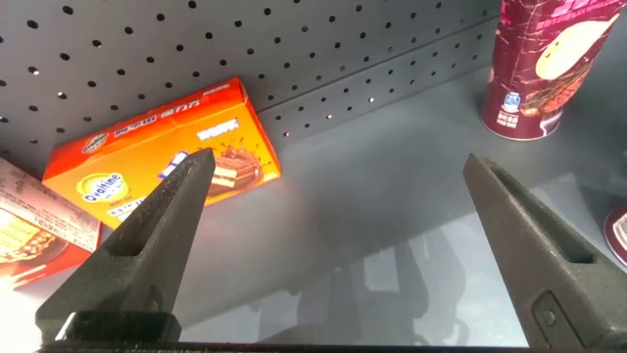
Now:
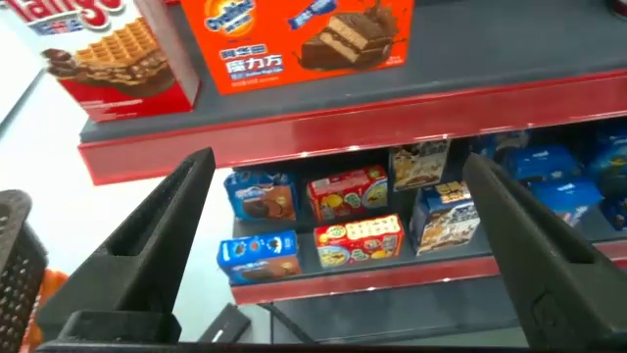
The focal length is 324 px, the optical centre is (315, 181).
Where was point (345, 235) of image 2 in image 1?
out of view
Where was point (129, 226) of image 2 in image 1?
on the gripper
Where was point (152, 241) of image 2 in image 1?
on the gripper
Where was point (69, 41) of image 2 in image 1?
out of view
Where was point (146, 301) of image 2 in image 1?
on the gripper
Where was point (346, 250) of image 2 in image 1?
out of view
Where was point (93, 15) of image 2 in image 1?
out of view
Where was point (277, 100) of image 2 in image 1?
out of view
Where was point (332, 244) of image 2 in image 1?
out of view
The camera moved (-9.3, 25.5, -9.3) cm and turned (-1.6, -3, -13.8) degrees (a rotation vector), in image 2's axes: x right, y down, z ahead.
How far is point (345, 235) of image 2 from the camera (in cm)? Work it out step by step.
In image 1: out of view, so can't triangulate
Estimated depth ~ 50.2 cm
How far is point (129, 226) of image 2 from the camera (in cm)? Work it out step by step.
In image 1: it moves with the camera, so can't triangulate
Estimated depth ~ 8.6 cm
